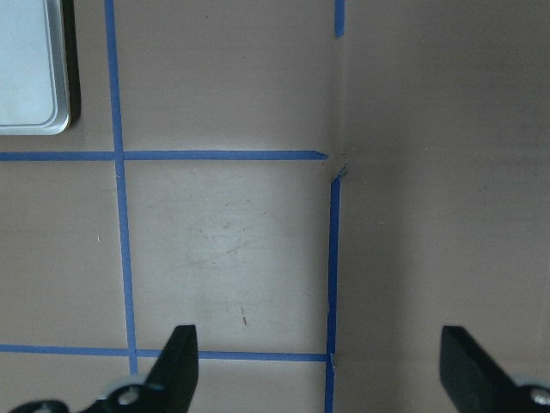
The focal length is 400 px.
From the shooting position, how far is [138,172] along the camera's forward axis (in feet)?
1.429

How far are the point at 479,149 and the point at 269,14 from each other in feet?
0.837

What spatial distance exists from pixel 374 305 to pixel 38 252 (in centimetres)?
38.6

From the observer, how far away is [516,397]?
9.6cm

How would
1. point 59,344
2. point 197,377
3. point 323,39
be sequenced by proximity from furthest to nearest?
point 59,344
point 323,39
point 197,377

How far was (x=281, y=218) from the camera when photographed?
437 millimetres

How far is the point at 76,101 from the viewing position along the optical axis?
16.71 inches

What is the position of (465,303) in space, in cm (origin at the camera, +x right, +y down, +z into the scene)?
(20.4, 10.9, 44.7)

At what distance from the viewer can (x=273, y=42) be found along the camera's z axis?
0.405 metres

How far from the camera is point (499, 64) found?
40.0 cm

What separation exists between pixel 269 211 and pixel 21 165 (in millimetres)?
276

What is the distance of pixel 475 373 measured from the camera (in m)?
0.108

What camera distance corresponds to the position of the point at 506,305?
449mm

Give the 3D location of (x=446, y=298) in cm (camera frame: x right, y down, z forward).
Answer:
(18.3, 10.3, 44.7)

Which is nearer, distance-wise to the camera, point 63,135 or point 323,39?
point 323,39

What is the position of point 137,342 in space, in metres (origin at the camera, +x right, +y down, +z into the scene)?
(-0.170, 0.162, 0.472)

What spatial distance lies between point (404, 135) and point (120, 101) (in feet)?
0.980

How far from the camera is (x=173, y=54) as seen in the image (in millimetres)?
411

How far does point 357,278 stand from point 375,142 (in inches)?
5.89

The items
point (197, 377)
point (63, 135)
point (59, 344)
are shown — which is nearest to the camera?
point (197, 377)

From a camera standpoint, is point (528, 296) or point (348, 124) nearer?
point (348, 124)

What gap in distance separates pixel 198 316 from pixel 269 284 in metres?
0.091

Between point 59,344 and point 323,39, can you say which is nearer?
point 323,39
